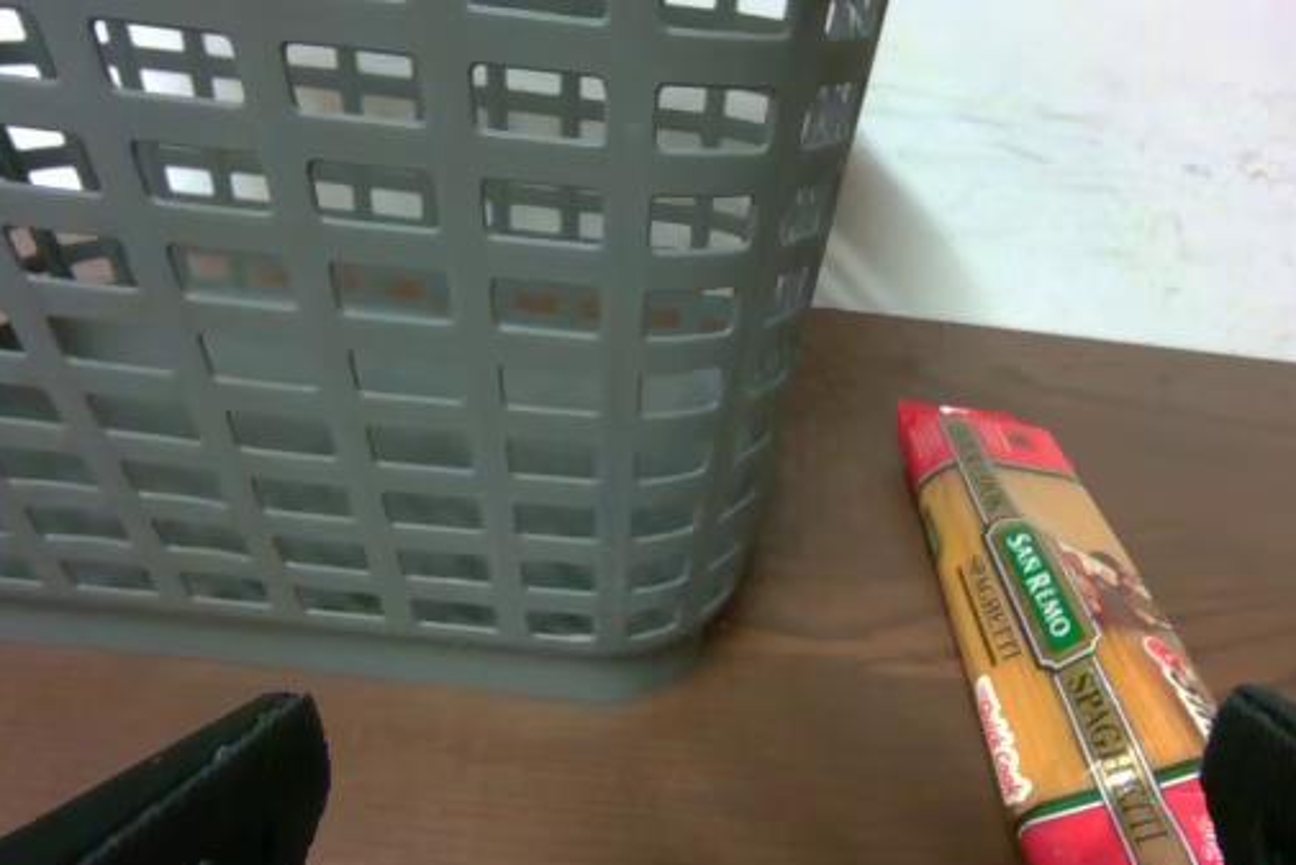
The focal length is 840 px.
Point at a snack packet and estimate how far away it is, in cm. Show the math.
Position in the image: (1091, 696)
Endpoints: (973, 689), (1173, 631)
Apparent span = sqrt((1173 - 973)**2 + (689 - 631)**2) = 208 px
Real span ~ 7.7 cm
Depth = focal length * real span / apparent span = 840 * 7.7 / 208 = 31.1 cm
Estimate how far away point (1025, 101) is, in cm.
53.2
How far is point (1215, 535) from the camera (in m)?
0.432
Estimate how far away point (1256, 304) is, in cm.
60.4
